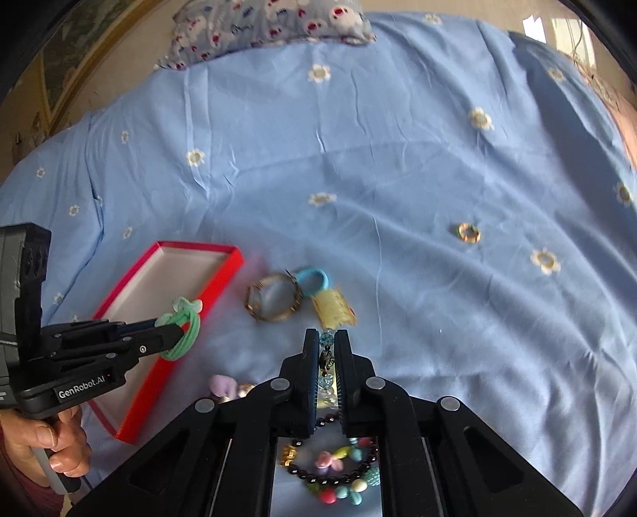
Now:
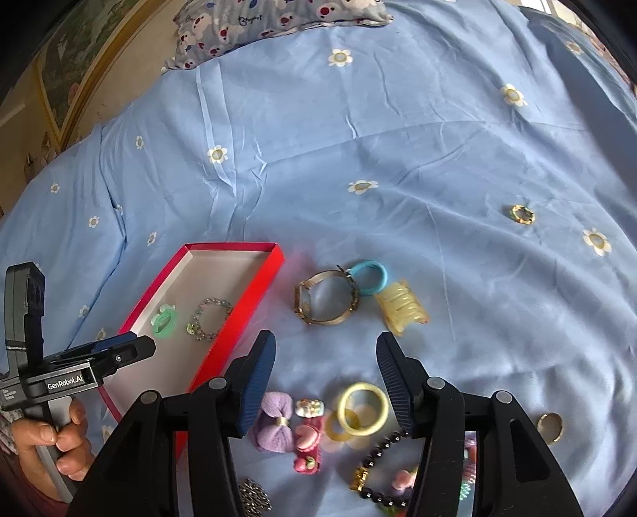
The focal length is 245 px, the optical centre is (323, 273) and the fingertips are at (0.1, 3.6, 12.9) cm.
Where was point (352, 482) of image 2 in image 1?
[280, 458]
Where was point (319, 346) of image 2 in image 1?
[264, 339]
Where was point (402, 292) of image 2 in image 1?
[335, 297]
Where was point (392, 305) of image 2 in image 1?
[325, 307]
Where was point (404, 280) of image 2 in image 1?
[338, 287]
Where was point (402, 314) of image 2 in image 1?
[331, 316]
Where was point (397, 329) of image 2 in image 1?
[328, 328]
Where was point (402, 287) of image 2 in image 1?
[335, 293]
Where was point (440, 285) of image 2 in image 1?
[373, 293]
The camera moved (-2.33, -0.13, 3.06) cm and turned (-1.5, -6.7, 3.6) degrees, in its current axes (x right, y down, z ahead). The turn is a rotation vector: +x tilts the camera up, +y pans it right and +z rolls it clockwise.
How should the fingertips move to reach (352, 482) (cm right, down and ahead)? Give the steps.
Match in image 1: (280, 458)
Lens distortion: too large to triangulate
Estimated depth ≈ 11.2 cm
Right of the camera ≈ 1.8 cm
Down from the camera ≈ 13.3 cm
Offset = (right, down, depth) - fingertips = (1.8, 13.3, 11.2) - (0.1, 3.6, 12.9) = (1.7, 9.7, -1.7) cm
Between the fingers? no
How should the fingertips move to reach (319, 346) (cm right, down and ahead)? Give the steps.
Match in image 1: (264, 339)
Lens distortion: too large to triangulate
Estimated depth ≈ 19.9 cm
Right of the camera ≈ -0.3 cm
Down from the camera ≈ 6.1 cm
Offset = (right, down, depth) - fingertips = (-0.3, 6.1, 19.9) - (0.1, 3.6, 12.9) = (-0.4, 2.5, 7.0) cm
Between the fingers? no
